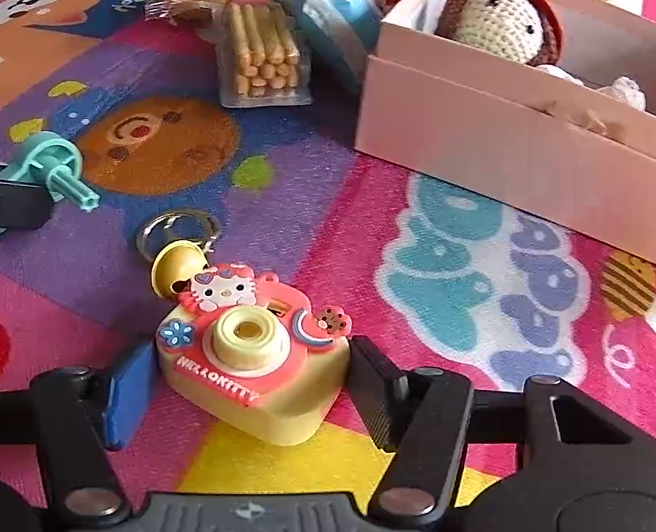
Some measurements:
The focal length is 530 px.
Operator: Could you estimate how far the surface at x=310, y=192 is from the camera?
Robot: Around 9.4 inches.
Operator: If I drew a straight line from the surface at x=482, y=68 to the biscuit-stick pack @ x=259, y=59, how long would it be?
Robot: I get 4.3 inches.
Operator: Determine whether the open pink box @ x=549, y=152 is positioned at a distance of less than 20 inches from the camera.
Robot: yes
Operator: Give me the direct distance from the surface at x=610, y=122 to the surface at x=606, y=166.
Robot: Estimated: 0.8 inches.
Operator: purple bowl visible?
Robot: no
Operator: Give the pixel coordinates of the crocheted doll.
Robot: x=499, y=21
